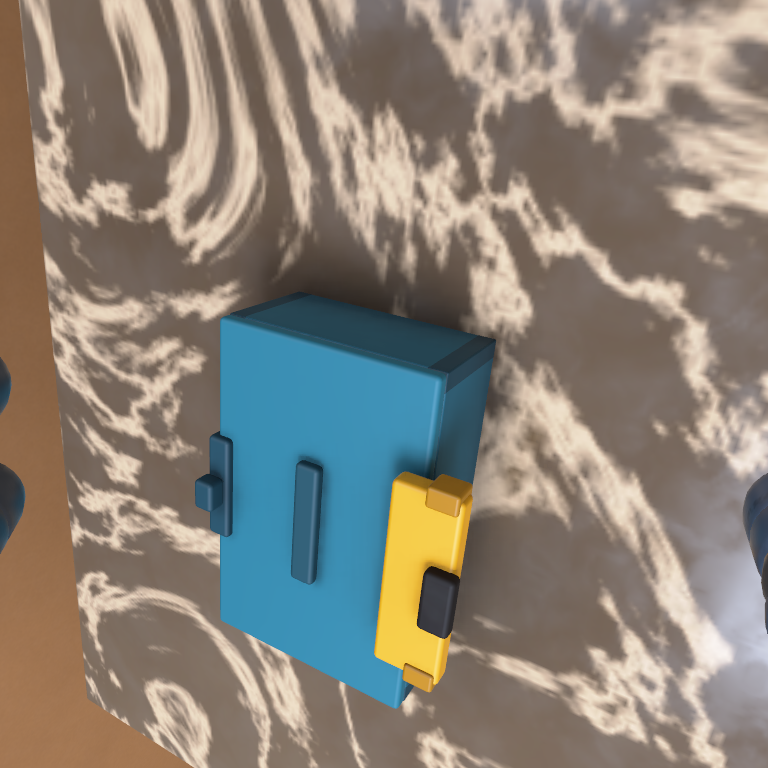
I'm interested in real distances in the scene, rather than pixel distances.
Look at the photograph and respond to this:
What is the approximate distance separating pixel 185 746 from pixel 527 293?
0.59 m

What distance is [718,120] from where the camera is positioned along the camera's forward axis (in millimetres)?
315

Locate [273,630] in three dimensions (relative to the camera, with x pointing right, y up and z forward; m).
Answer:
(-0.072, -0.161, 0.450)

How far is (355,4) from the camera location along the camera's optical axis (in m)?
0.38

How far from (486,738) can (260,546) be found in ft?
0.74

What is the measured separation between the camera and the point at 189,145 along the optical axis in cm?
46.7

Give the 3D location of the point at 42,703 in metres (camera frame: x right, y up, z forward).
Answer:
(-0.576, -0.539, 1.159)

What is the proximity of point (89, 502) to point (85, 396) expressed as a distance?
11.1 cm

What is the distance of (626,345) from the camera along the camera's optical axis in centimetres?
36.5

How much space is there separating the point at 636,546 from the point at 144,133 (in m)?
0.42

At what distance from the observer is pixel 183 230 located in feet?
1.61

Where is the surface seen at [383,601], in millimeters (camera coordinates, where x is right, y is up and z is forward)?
(0, -117, 371)

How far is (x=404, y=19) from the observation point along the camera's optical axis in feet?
1.22

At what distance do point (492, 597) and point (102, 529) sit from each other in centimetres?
39.1

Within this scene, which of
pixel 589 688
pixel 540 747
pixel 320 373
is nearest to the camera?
pixel 320 373

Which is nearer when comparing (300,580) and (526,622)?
(300,580)

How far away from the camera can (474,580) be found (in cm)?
45.9

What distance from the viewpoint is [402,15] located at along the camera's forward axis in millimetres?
371

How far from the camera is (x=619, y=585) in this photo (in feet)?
1.34

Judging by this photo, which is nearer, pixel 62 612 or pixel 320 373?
pixel 320 373

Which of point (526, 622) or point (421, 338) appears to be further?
point (526, 622)

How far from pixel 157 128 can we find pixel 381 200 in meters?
0.18

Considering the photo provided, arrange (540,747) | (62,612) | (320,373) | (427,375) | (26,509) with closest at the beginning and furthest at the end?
(427,375), (320,373), (540,747), (26,509), (62,612)
